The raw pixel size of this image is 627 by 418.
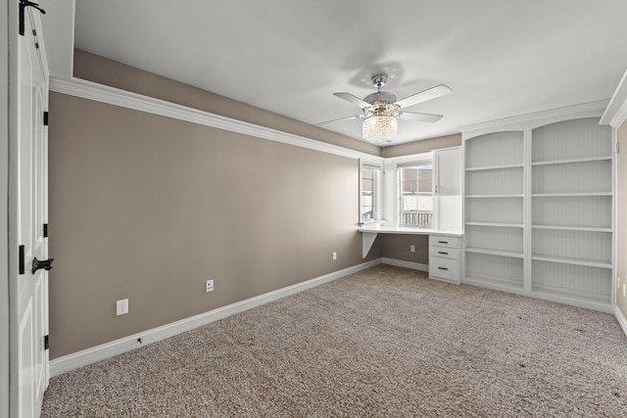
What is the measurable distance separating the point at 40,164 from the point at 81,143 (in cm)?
51

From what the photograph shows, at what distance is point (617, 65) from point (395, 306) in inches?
120

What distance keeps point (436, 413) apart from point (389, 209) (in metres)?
4.28

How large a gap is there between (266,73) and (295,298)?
105 inches

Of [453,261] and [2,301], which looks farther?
[453,261]

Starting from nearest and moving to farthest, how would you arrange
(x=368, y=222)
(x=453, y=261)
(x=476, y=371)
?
(x=476, y=371)
(x=453, y=261)
(x=368, y=222)

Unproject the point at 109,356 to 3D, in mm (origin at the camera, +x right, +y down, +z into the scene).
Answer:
(-1675, 1213, 2363)

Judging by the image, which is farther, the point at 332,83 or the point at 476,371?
the point at 332,83

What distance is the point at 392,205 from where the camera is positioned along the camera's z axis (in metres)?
5.73

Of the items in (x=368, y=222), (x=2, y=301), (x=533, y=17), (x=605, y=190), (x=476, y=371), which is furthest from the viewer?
(x=368, y=222)

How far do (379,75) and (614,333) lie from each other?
336 cm

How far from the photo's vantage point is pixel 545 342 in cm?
264

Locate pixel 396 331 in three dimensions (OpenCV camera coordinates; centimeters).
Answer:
(82, 121, 284)

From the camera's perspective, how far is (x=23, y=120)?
1.17 metres

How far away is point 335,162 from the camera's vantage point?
467cm

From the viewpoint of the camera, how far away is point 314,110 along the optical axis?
3639 millimetres

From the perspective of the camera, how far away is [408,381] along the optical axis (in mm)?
2059

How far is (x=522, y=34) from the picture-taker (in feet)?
6.59

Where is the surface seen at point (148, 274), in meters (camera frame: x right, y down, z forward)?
(-1.49, 0.59, 2.61)

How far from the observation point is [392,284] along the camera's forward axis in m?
4.39

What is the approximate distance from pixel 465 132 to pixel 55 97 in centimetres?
483

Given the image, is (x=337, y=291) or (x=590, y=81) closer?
(x=590, y=81)

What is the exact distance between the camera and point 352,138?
199 inches
